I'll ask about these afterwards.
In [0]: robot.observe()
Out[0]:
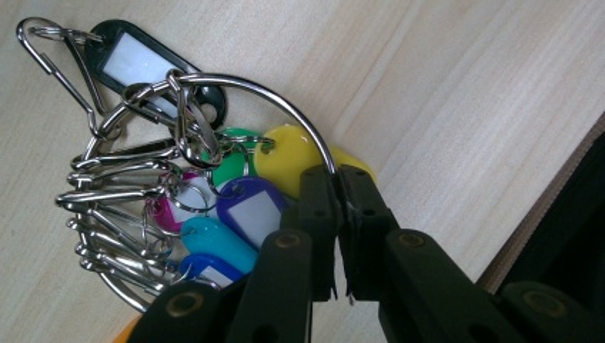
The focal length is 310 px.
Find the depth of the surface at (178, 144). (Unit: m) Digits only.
0.081
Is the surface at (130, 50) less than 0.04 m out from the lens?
no
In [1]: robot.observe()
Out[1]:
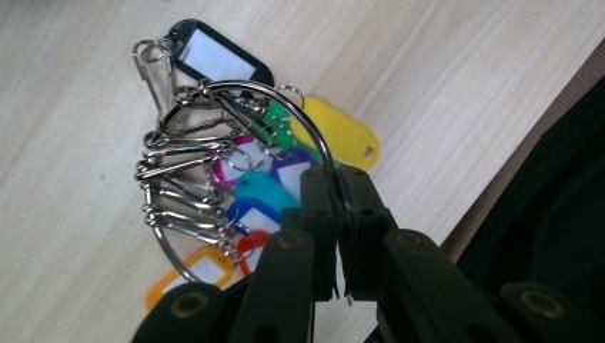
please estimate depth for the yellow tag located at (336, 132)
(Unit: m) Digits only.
0.146
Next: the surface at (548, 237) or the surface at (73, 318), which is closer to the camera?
surface at (73, 318)
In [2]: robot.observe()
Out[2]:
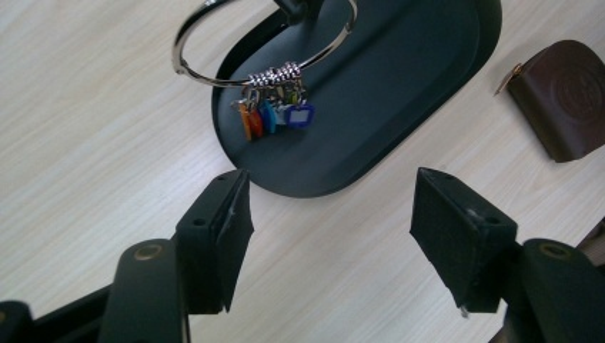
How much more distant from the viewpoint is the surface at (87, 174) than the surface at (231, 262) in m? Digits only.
0.178
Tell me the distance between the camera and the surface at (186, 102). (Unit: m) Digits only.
0.274
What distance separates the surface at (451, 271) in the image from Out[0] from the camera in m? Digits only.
0.060
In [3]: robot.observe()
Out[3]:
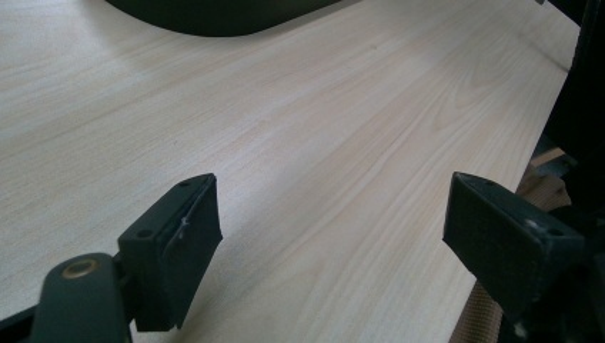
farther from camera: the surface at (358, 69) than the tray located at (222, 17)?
yes
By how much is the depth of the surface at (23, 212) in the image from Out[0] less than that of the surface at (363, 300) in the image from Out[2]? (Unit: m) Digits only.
0.174
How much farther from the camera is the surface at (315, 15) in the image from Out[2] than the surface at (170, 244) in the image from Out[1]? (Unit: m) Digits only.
0.142
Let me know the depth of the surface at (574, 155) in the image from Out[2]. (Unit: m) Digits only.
0.291
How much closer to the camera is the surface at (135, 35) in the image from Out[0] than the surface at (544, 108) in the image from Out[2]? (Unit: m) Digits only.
0.191
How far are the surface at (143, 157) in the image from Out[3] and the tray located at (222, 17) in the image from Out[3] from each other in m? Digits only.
0.097
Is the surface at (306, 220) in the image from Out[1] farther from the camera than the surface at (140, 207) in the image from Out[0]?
no
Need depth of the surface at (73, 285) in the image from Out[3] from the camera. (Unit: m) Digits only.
0.058
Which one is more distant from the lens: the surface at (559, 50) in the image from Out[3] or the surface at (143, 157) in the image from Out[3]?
surface at (559, 50) in the image from Out[3]
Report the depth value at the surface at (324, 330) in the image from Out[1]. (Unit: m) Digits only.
0.173
